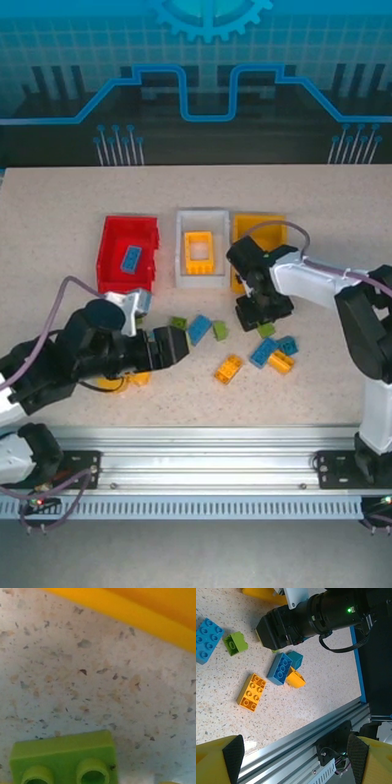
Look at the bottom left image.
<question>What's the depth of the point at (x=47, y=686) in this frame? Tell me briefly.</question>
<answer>About 80 millimetres.</answer>
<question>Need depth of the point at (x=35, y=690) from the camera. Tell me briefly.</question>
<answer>80 millimetres.</answer>
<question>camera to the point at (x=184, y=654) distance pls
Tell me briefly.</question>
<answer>Roughly 83 millimetres from the viewpoint.</answer>
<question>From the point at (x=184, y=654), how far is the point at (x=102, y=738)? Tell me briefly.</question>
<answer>Best guess: 35 millimetres.</answer>
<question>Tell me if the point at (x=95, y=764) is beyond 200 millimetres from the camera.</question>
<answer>no</answer>
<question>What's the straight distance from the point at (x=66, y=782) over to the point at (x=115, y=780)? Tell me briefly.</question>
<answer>approx 15 millimetres</answer>
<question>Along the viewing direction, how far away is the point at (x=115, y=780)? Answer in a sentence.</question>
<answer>I'd say 82 millimetres.</answer>
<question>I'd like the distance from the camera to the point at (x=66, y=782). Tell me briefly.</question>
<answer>Roughly 81 millimetres.</answer>
